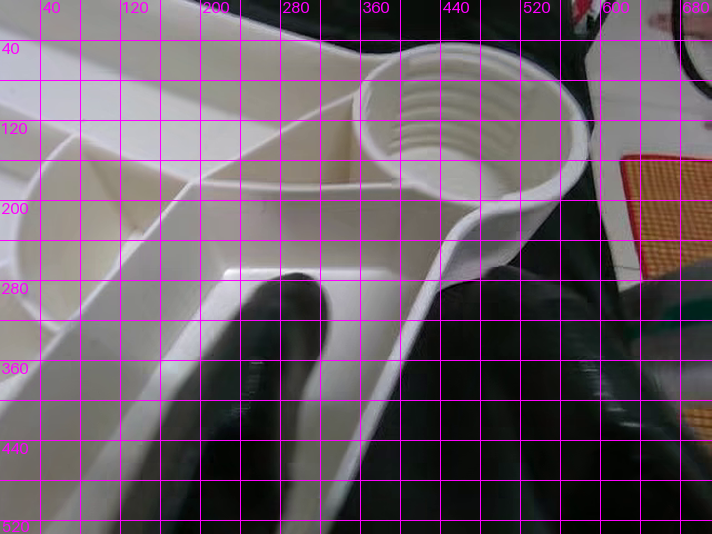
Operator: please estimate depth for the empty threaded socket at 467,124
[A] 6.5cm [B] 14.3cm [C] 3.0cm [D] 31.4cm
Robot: B
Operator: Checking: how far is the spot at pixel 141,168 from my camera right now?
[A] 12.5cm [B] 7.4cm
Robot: A
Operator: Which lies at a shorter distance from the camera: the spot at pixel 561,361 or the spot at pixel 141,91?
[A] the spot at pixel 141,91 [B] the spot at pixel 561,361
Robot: B
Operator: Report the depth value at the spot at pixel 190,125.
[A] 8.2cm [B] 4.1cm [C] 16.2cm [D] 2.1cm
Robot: C
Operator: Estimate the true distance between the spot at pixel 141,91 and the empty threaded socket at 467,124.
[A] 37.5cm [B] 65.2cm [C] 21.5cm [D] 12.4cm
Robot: D
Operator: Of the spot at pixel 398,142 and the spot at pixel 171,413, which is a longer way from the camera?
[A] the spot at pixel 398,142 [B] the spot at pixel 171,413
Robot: A
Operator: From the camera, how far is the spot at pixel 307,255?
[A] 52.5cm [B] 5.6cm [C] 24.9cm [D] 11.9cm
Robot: D
